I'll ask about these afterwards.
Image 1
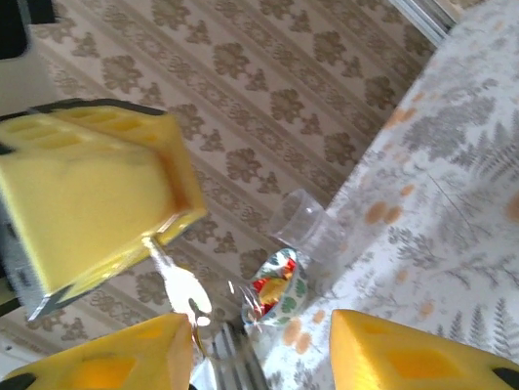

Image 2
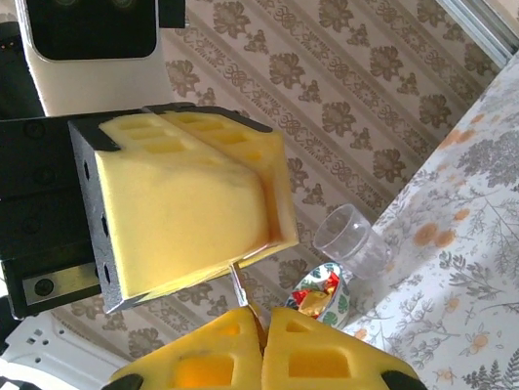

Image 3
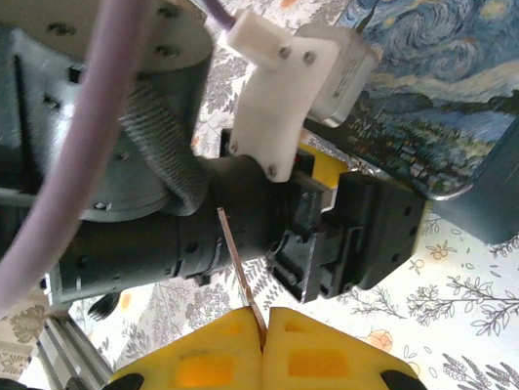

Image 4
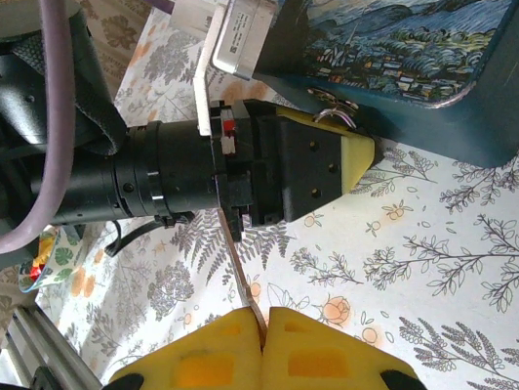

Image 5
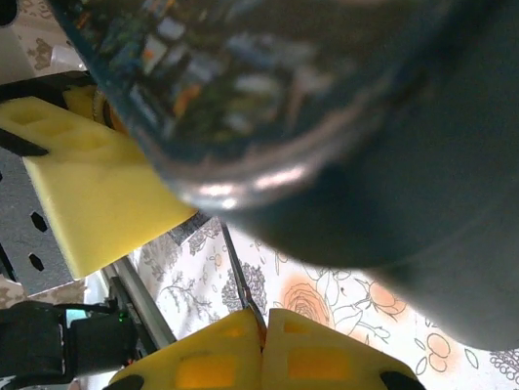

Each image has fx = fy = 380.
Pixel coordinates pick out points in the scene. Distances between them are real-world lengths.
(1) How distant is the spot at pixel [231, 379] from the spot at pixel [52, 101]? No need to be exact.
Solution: 111 millimetres.
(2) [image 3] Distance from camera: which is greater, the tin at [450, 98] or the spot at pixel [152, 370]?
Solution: The tin at [450, 98].
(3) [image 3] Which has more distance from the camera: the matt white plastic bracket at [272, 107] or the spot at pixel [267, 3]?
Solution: The spot at pixel [267, 3].
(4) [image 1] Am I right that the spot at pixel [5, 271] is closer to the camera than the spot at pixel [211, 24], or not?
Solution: Yes.
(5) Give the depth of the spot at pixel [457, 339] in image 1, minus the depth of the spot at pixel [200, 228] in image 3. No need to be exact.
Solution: 152 millimetres.
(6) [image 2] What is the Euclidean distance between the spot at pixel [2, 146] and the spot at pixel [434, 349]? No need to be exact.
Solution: 407 millimetres.
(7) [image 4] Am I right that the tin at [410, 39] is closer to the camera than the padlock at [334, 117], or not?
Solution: Yes.
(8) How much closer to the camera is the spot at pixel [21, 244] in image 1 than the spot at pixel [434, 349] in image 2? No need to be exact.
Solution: 298 millimetres.
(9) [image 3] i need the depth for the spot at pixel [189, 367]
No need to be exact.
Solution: 72 millimetres.
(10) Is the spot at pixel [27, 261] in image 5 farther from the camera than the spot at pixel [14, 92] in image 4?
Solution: No.
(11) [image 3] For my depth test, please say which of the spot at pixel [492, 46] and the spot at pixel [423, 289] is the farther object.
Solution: The spot at pixel [423, 289].
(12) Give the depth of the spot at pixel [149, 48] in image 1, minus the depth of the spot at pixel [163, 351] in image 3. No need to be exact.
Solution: 593 millimetres.
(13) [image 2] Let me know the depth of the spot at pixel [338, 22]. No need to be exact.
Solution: 707 millimetres.
